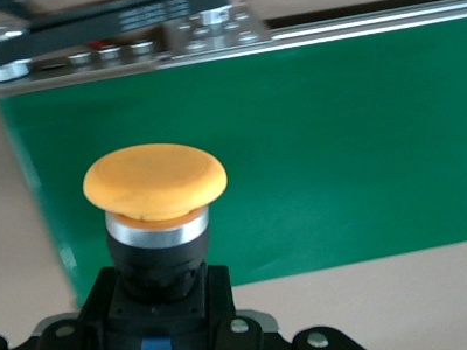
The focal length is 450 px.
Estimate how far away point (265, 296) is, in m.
0.390
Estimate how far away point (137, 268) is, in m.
0.127
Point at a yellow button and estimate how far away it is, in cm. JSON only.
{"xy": [148, 181], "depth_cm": 12.7}
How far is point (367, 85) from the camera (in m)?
0.221
